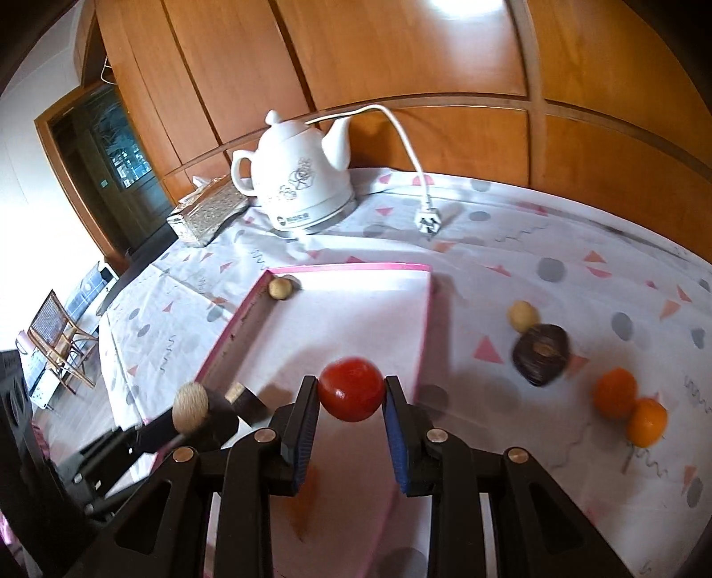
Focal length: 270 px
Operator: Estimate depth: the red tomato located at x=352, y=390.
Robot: 4.0 inches
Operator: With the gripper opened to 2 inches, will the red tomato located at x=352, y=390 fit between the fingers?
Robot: Yes
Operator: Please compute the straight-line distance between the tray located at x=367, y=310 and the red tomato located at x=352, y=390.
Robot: 6.3 inches
